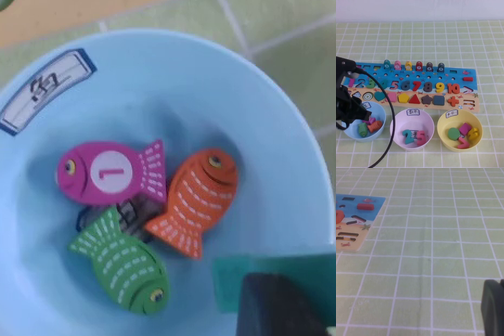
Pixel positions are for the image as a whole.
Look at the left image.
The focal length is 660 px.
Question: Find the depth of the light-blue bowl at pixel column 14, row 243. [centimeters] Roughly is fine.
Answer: The depth is 24 centimeters.

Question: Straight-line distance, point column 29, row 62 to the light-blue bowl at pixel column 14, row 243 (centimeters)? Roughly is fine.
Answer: 7 centimeters or so.

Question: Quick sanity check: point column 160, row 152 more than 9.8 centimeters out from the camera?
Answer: Yes.

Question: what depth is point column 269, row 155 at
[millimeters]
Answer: 238 millimeters.

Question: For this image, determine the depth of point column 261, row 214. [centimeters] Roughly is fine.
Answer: Roughly 24 centimeters.

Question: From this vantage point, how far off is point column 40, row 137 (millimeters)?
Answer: Somewhere near 244 millimeters.

